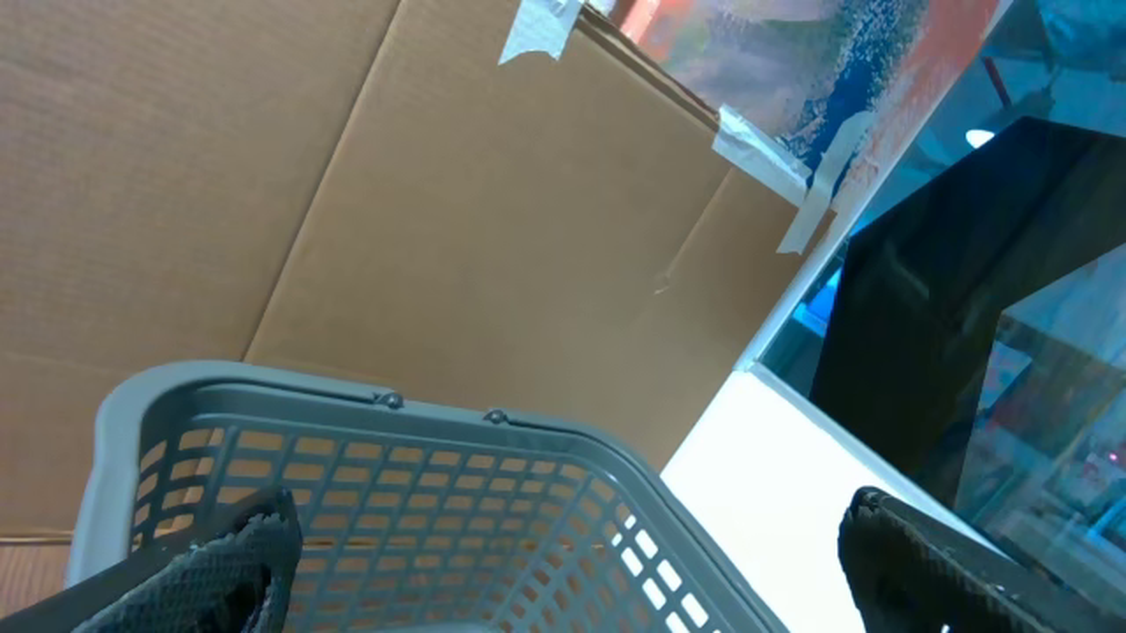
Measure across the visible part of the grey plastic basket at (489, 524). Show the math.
Real size: about 43.7 cm
Edges: (95, 465), (744, 583)
Apparent size = sqrt((744 - 95)^2 + (583 - 465)^2) = 660 px
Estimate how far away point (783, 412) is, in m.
0.768
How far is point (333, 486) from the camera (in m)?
0.422
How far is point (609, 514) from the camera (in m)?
0.548
